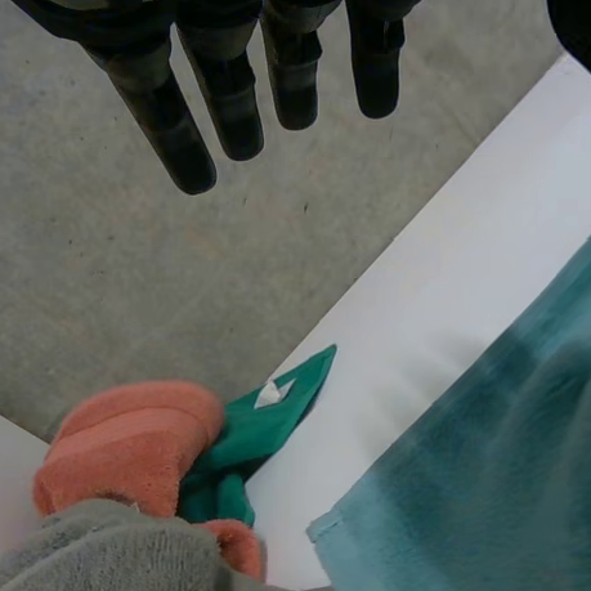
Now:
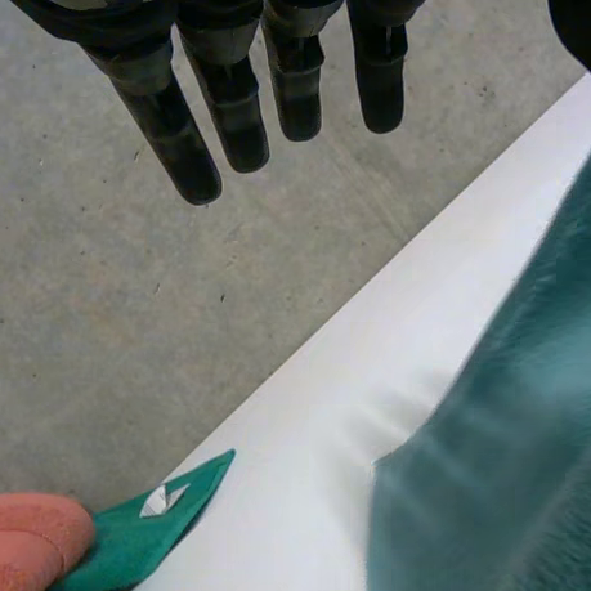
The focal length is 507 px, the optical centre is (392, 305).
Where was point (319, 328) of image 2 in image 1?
[399, 235]
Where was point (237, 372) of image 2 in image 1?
[324, 280]
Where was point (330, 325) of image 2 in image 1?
[410, 229]
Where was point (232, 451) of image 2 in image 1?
[334, 346]
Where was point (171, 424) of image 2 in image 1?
[268, 330]
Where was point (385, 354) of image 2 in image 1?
[482, 239]
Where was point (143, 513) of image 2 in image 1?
[258, 404]
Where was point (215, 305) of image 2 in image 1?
[300, 215]
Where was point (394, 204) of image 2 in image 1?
[465, 104]
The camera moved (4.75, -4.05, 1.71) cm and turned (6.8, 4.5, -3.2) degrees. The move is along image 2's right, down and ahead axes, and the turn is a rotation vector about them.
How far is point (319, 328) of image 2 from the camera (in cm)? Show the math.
Match in image 1: (399, 235)
Lens distortion: small
Corrected for the turn = (399, 235) rotated by (-6.8, -4.5, 3.2) degrees = (361, 295)
Disparity in x = 361 − 319 = 42 px
Pixels from centre = 361 − 392 = -31 px
Depth = (focal length × move right − pixels from centre × move ahead) ÷ disparity = (507 × 4.75 − (-31) × 1.71) ÷ 42 = (2408.25 − (-53.01)) ÷ 42 = 2461.26 ÷ 42 = 58.6 cm
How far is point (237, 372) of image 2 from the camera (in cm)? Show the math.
Match in image 1: (324, 280)
Lens distortion: small
Corrected for the turn = (324, 280) rotated by (-6.8, -4.5, 3.2) degrees = (283, 335)
Disparity in x = 283 − 237 = 46 px
Pixels from centre = 283 − 392 = -109 px
Depth = (focal length × move right − pixels from centre × move ahead) ÷ disparity = (507 × 4.75 − (-109) × 1.71) ÷ 46 = (2408.25 − (-186.39)) ÷ 46 = 2594.64 ÷ 46 = 56.4 cm
